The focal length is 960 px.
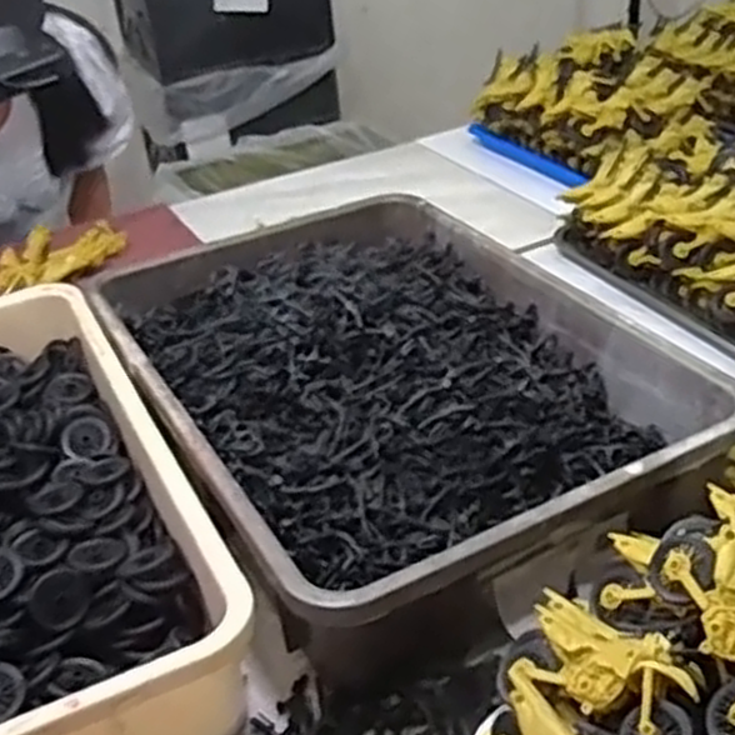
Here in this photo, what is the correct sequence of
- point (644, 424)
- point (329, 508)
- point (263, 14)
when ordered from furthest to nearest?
point (263, 14)
point (644, 424)
point (329, 508)

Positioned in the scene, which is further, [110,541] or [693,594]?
[110,541]

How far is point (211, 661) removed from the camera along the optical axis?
51.8 cm

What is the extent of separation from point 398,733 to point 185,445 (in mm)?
245

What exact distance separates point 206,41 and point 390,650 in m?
1.918

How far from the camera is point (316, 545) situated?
665 mm

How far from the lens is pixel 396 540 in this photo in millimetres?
673

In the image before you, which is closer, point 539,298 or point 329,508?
point 329,508

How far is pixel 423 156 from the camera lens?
1.345 metres

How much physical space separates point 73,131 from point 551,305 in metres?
0.742

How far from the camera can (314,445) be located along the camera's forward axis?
750 millimetres

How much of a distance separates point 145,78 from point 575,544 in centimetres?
185.1

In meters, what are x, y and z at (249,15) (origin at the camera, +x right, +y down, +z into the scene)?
(-0.264, -0.789, 2.183)

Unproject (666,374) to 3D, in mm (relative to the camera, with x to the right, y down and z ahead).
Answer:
(234, 5, 744)

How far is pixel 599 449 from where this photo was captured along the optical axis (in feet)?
2.402

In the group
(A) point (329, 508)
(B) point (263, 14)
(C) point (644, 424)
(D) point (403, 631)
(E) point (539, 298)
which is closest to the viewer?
(D) point (403, 631)

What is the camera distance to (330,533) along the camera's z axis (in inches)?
26.51

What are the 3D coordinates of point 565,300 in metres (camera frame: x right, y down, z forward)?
(0.173, -0.058, 0.833)

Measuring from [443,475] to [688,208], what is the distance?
428 mm

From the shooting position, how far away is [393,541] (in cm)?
67.2

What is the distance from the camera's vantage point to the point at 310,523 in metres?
0.678

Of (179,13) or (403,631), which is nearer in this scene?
(403,631)

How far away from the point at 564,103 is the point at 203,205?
49.1 cm
